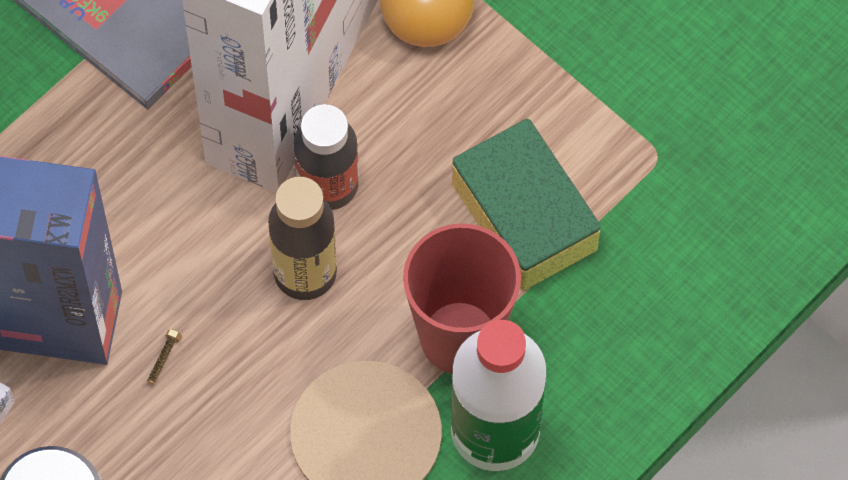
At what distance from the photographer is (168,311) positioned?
2.12m

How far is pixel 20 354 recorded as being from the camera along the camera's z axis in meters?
2.10

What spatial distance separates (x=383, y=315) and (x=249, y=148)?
0.467 ft

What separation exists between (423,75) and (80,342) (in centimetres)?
31.0

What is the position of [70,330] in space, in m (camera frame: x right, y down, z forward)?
(-0.228, 0.058, 2.050)

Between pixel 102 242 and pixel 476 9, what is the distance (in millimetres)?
351

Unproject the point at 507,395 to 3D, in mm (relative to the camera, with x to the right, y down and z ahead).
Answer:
(52, 96, 1964)

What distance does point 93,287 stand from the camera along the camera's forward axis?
78.55 inches

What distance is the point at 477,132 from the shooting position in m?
2.17

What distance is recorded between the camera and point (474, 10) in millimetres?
2205

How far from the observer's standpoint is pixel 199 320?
2112mm

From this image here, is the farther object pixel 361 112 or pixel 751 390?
pixel 751 390

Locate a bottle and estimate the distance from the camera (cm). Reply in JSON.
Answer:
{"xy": [328, 154], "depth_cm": 207.7}

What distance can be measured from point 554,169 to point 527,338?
0.552 ft

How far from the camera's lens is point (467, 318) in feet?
6.92

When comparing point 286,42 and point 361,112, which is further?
point 361,112

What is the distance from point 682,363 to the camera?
2102 mm
